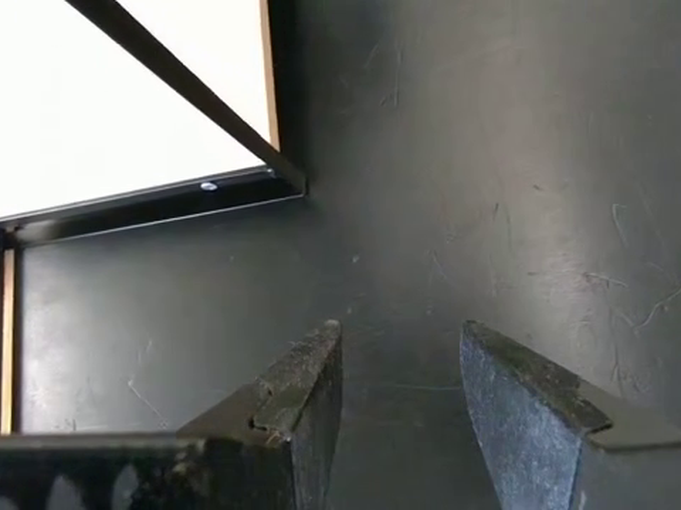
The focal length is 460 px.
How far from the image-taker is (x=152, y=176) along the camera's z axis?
22.0 cm

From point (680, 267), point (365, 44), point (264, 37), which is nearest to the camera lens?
point (680, 267)

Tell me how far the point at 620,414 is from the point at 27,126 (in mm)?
287

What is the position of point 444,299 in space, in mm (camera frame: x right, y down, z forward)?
(50, 22, 219)

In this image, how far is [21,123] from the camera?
0.247 metres

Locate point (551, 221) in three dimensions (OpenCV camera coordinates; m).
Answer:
(0.100, -0.016, 0.212)

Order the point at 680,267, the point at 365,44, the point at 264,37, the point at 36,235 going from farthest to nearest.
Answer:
the point at 36,235
the point at 365,44
the point at 264,37
the point at 680,267

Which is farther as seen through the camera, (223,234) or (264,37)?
(223,234)

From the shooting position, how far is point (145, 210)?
0.259 metres

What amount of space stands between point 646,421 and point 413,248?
170 mm

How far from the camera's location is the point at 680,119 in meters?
0.205

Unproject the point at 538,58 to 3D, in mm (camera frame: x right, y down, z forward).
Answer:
(100, -99, 227)

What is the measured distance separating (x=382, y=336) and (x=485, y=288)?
0.180ft

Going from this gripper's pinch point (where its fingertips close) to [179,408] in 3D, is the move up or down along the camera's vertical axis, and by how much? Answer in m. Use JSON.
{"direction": "down", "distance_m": 0.061}

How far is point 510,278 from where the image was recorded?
213 millimetres

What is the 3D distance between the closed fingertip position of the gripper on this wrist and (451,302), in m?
0.116

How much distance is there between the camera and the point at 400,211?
0.761ft

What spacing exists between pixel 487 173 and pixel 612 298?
3.20 inches

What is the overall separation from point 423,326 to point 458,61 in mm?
139

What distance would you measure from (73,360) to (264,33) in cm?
20.8

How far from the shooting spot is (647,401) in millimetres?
189

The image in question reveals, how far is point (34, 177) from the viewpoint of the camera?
0.237m

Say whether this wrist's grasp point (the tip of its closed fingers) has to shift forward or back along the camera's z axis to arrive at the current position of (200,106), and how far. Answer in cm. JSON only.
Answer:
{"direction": "forward", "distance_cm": 4.1}

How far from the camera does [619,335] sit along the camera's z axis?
0.645 ft

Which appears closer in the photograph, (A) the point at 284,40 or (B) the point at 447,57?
(B) the point at 447,57

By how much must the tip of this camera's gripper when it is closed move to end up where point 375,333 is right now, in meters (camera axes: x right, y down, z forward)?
(0.002, 0.018, 0.116)

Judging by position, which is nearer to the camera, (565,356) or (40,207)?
(565,356)
